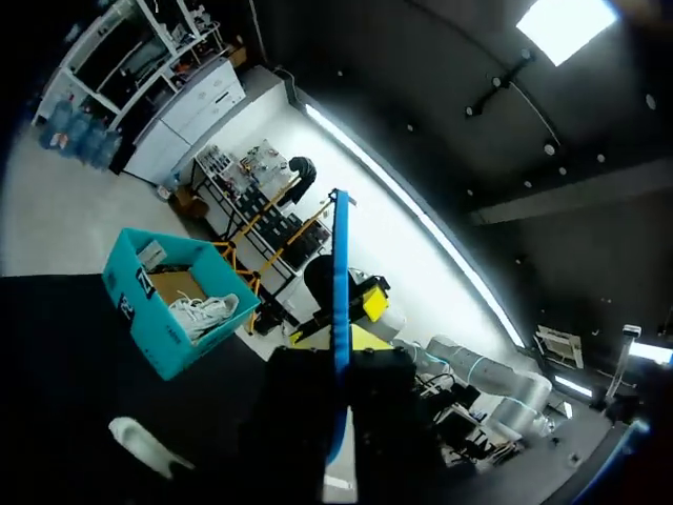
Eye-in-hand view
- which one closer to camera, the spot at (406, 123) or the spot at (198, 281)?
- The spot at (198, 281)
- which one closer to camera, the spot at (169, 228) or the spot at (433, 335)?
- The spot at (169, 228)
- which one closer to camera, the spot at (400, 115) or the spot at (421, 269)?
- The spot at (400, 115)
